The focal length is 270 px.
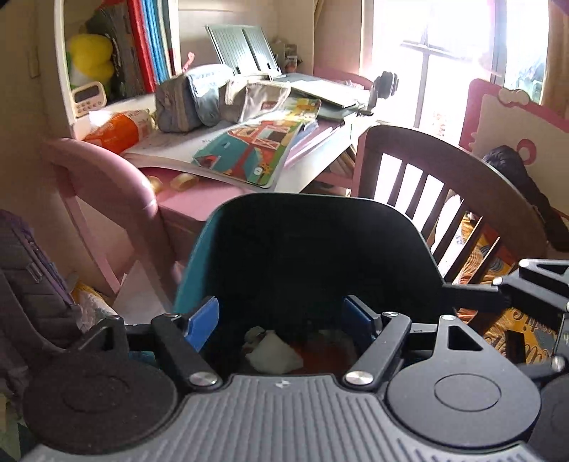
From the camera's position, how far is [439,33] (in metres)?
1.745

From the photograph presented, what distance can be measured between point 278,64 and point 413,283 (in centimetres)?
113.0

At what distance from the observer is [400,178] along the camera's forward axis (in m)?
0.531

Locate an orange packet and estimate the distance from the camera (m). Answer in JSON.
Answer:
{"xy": [117, 130], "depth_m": 0.376}

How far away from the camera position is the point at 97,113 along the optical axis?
352 millimetres

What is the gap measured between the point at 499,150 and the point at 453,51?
2.044m

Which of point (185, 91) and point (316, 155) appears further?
point (316, 155)

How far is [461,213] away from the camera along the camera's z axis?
41.6 cm

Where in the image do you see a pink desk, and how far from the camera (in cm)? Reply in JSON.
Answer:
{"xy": [199, 203], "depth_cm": 30.0}

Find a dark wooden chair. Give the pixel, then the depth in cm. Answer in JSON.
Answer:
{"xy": [445, 167], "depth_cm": 43.0}

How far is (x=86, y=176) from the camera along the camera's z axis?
1.005ft

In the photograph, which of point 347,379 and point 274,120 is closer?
point 347,379

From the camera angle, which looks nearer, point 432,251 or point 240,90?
point 240,90

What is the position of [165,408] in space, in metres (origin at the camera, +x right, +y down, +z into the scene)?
(-0.026, 0.038, 0.046)

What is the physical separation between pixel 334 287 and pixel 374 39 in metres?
1.335

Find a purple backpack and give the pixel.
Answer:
(28, 270)

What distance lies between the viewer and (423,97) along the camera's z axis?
90.75 inches

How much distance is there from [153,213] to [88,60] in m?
0.430

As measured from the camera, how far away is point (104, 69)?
399 mm

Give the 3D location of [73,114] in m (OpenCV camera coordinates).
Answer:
(-0.409, -0.238, 0.363)

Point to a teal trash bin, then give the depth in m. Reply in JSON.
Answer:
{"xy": [192, 270], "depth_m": 0.220}

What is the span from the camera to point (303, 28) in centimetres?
99.5

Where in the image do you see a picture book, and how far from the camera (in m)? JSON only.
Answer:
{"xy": [256, 149], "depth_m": 0.361}
